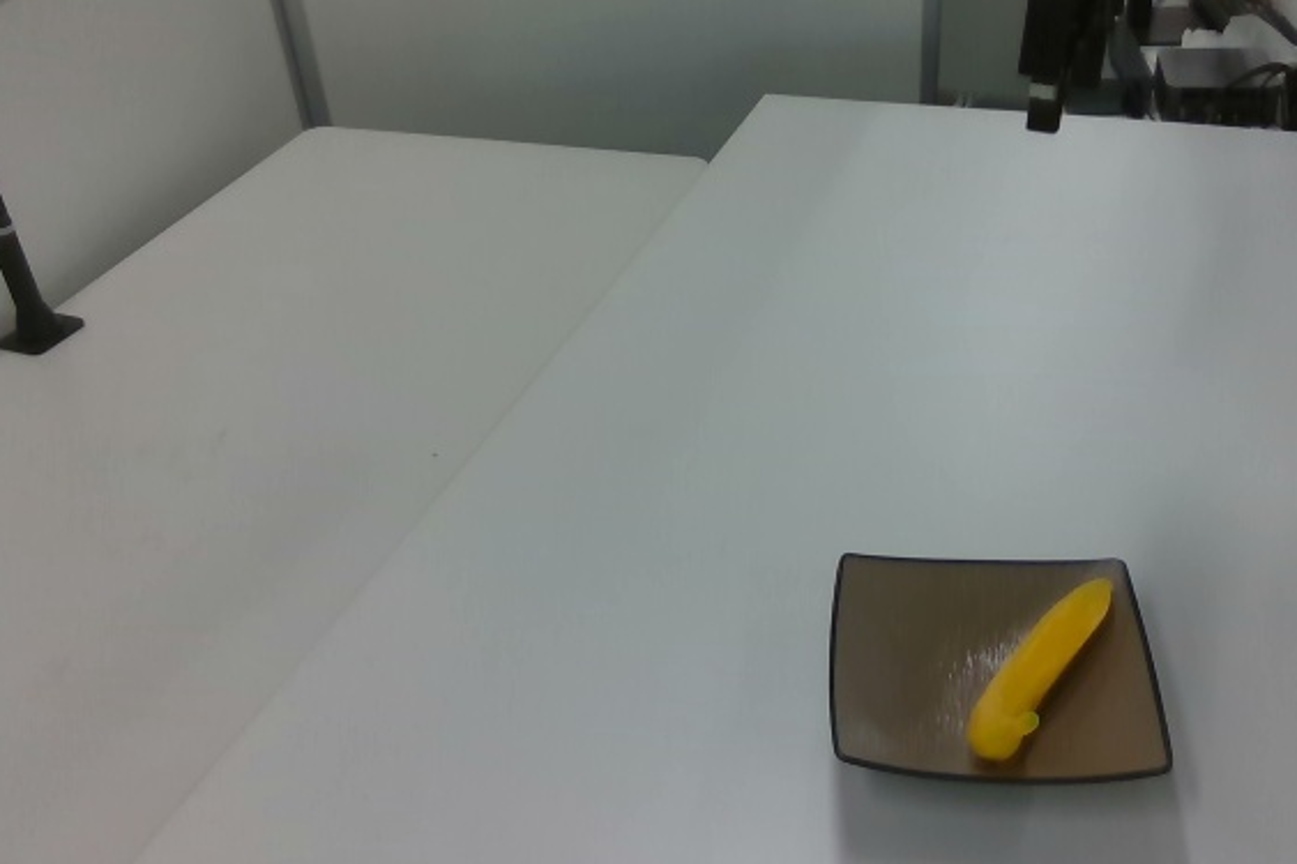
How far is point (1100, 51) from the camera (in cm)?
100.6
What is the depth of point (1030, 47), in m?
0.91
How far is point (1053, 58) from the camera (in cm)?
90.5
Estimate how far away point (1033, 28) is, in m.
0.90
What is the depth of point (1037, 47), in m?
0.93
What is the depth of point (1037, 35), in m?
0.90
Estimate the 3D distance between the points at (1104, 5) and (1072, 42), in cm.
7.5
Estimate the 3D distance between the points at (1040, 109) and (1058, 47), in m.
0.05
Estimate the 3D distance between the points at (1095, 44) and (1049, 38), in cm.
12.2
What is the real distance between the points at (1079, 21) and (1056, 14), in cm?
4.8
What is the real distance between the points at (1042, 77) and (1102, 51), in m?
0.12
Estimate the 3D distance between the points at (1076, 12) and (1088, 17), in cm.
0.8
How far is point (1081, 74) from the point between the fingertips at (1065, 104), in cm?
4.4
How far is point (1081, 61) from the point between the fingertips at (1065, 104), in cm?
4.6
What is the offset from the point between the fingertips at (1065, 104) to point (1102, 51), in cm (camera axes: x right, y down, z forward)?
2.9, -4.1, 1.0
